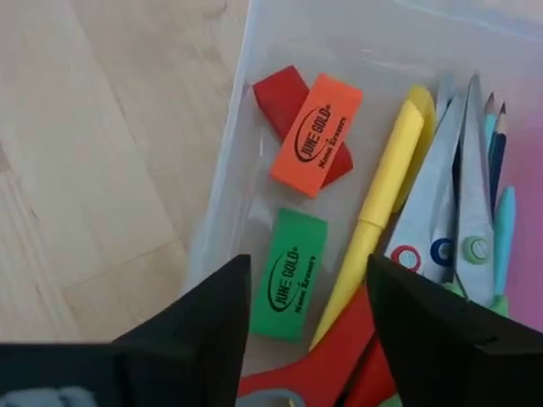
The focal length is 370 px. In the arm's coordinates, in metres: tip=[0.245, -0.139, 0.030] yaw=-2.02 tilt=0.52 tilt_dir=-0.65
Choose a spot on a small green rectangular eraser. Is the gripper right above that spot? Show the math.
Small green rectangular eraser: pixel (283, 299)
Going straight down, the gripper lands at: (292, 265)
Gap right in the picture ≈ -0.003 m
Gap up in the picture ≈ -0.012 m
Picture right, in the arm's axes = (cos(yaw), sin(yaw)) = (cos(-2.02), sin(-2.02)) = (-0.434, -0.901)
Picture up, in the arm's axes = (-sin(yaw), cos(yaw)) = (0.901, -0.434)
Move = gap right × picture right + gap up × picture up = -0.003 × (-0.434, -0.901) + (-0.012) × (0.901, -0.434) = (-0.010, 0.008) m
Target = tip + move = (0.245, -0.139) + (-0.010, 0.008) = (0.235, -0.131) m
Distance to move = √((-0.010)² + 0.008²) = 0.013 m
Lined up (within 0.02 m)? 0.013 < 0.02, so yes
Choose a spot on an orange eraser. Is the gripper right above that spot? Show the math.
Orange eraser: pixel (322, 122)
Going straight down, the gripper lands at: (292, 265)
Gap right in the picture ≈ 0.010 m
Gap up in the picture ≈ 0.053 m
Picture right, in the arm's axes = (cos(yaw), sin(yaw)) = (cos(-2.02), sin(-2.02)) = (-0.434, -0.901)
Picture up, in the arm's axes = (-sin(yaw), cos(yaw)) = (0.901, -0.434)
Move = gap right × picture right + gap up × picture up = 0.010 × (-0.434, -0.901) + 0.053 × (0.901, -0.434) = (0.043, -0.032) m
Target = tip + move = (0.245, -0.139) + (0.043, -0.032) = (0.288, -0.171) m
Distance to move = √(0.043² + (-0.032)²) = 0.054 m
Lined up (within 0.02 m)? 0.054 ≥ 0.02, so no
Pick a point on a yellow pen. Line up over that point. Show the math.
Yellow pen: pixel (393, 165)
Going straight down, the gripper lands at: (292, 265)
Gap right in the picture ≈ 0.041 m
Gap up in the picture ≈ 0.040 m
Picture right, in the arm's axes = (cos(yaw), sin(yaw)) = (cos(-2.02), sin(-2.02)) = (-0.434, -0.901)
Picture up, in the arm's axes = (-sin(yaw), cos(yaw)) = (0.901, -0.434)
Move = gap right × picture right + gap up × picture up = 0.041 × (-0.434, -0.901) + 0.040 × (0.901, -0.434) = (0.018, -0.054) m
Target = tip + move = (0.245, -0.139) + (0.018, -0.054) = (0.263, -0.193) m
Distance to move = √(0.018² + (-0.054)²) = 0.057 m
Lined up before moving (within 0.02 m)? 0.057 ≥ 0.02, so no
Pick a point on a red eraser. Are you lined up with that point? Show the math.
Red eraser: pixel (279, 91)
Going straight down, the gripper lands at: (292, 265)
Gap right in the picture ≈ -0.005 m
Gap up in the picture ≈ 0.069 m
Picture right, in the arm's axes = (cos(yaw), sin(yaw)) = (cos(-2.02), sin(-2.02)) = (-0.434, -0.901)
Picture up, in the arm's axes = (-sin(yaw), cos(yaw)) = (0.901, -0.434)
Move = gap right × picture right + gap up × picture up = -0.005 × (-0.434, -0.901) + 0.069 × (0.901, -0.434) = (0.064, -0.025) m
Target = tip + move = (0.245, -0.139) + (0.064, -0.025) = (0.309, -0.164) m
Distance to move = √(0.064² + (-0.025)²) = 0.069 m
Lined up (within 0.02 m)? 0.069 ≥ 0.02, so no
